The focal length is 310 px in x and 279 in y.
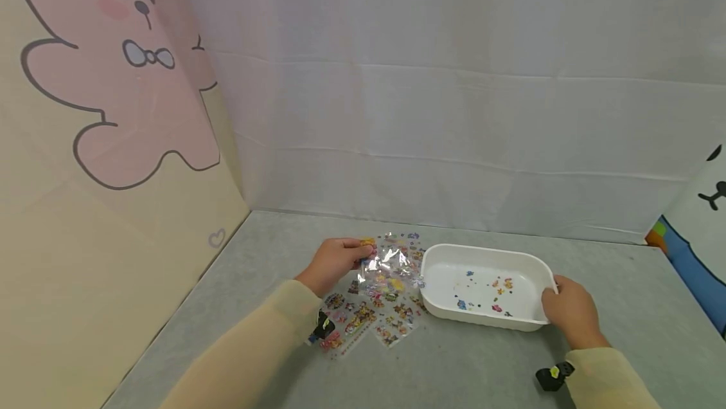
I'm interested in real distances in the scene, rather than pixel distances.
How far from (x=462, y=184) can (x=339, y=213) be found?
313 millimetres

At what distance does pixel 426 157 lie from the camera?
617 mm

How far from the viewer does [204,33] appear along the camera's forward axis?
606 mm

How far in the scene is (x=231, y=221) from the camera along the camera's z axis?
0.780 m

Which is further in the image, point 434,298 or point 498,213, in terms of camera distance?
point 498,213

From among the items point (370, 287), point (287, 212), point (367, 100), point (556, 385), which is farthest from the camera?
point (287, 212)

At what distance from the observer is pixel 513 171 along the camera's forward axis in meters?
0.596

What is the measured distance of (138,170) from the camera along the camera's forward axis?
1.696ft

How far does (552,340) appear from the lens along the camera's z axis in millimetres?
514

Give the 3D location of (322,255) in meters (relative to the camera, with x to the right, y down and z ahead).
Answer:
(-0.066, 0.093, 0.511)

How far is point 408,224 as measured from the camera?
752mm

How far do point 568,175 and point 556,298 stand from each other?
269 mm

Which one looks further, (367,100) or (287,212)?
(287,212)

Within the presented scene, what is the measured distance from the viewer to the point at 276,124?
2.095ft

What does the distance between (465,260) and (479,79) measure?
0.401 meters

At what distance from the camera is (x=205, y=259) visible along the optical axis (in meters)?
0.694

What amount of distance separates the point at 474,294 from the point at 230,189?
619 millimetres

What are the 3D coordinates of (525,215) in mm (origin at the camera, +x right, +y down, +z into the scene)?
(365, 27, 665)

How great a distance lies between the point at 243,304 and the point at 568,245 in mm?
718

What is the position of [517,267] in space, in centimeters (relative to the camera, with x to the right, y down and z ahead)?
(33.0, 14.8, 63.3)

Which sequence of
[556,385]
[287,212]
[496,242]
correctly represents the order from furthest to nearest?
1. [287,212]
2. [496,242]
3. [556,385]

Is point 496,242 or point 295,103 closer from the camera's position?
point 295,103

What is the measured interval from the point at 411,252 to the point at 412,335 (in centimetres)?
20.7
